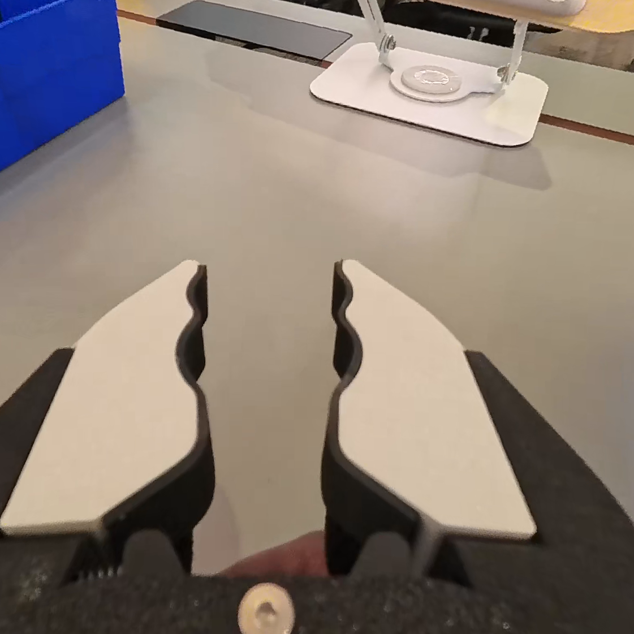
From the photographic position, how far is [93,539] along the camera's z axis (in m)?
0.06

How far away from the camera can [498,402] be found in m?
0.09

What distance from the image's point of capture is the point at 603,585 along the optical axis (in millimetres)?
61

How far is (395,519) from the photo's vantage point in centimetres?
6.8

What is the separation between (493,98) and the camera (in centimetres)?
48.4

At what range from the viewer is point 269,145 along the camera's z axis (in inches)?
16.07

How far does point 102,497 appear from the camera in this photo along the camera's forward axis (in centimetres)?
6.3

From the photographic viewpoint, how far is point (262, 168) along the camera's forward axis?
0.38 metres
